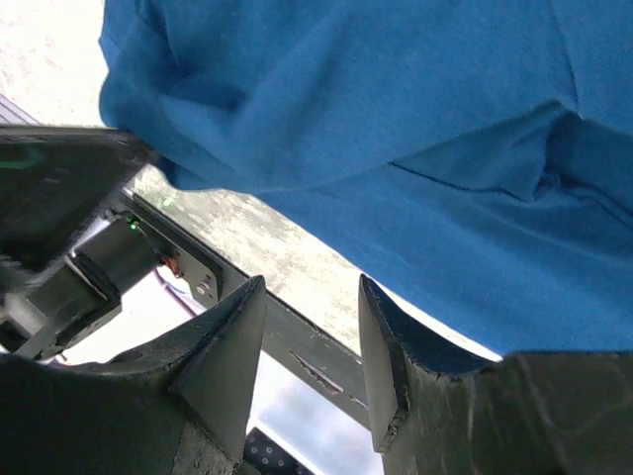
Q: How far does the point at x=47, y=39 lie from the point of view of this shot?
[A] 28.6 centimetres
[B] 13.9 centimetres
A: A
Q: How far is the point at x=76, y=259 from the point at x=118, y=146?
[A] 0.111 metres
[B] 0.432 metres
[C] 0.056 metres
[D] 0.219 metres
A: D
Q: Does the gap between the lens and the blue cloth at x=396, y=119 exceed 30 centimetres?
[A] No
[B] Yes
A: A
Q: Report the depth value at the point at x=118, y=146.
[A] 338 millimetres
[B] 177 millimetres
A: B
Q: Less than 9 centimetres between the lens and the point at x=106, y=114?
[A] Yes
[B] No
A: B
